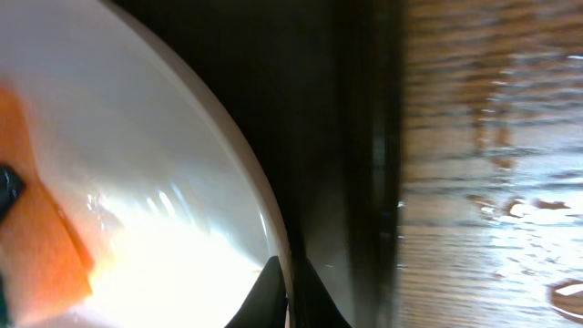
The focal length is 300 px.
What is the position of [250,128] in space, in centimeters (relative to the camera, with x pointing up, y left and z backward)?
(1.0, 1.1, -8.5)

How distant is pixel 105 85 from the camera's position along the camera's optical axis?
0.096 meters

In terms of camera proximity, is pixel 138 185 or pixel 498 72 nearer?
pixel 498 72

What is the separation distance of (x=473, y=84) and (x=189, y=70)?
0.072 m

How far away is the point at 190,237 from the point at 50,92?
0.071m

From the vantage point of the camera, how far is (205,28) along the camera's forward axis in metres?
0.075

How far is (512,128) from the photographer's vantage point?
65mm

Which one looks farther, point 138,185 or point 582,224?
point 138,185

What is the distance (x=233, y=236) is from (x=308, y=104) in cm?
5.6

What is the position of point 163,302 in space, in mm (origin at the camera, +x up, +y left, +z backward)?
(-62, 55, -130)

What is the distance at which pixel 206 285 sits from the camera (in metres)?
0.117

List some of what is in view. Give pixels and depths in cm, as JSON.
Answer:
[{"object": "dark tray", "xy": [318, 108], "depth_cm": 7.6}, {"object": "white plate", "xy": [137, 118], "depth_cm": 9.8}]

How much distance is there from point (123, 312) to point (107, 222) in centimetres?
5.3

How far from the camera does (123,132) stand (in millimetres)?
102

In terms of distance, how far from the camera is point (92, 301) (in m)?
0.147

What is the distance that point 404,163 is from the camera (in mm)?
76

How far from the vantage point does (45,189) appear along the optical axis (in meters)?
0.125

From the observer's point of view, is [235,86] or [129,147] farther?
[129,147]
